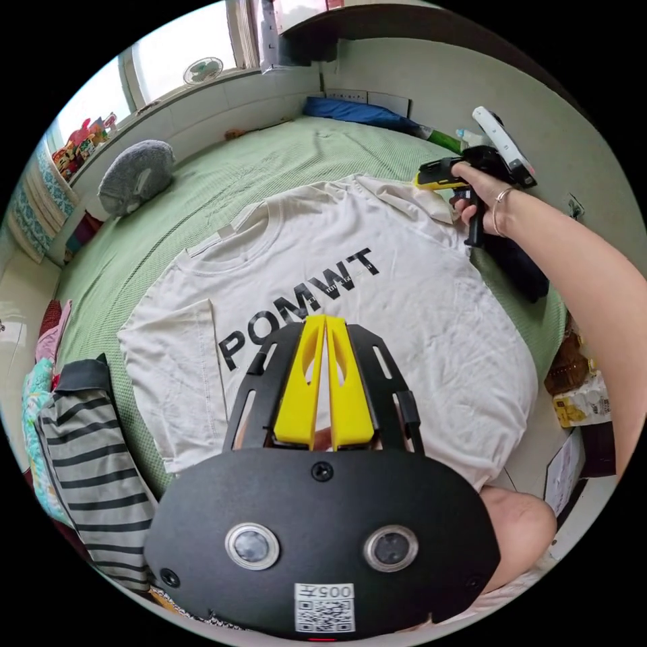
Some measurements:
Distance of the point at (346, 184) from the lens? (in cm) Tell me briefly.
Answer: 38 cm or so.
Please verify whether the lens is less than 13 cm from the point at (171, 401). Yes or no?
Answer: No
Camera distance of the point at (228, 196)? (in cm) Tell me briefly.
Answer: Somewhere near 47 cm.
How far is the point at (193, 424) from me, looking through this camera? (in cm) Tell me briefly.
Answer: 23 cm, roughly.
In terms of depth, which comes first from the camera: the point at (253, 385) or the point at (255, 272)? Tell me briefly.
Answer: It's the point at (253, 385).
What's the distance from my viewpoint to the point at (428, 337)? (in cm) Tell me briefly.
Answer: The depth is 26 cm.
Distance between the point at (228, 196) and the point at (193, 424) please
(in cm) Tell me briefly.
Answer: About 62 cm apart.
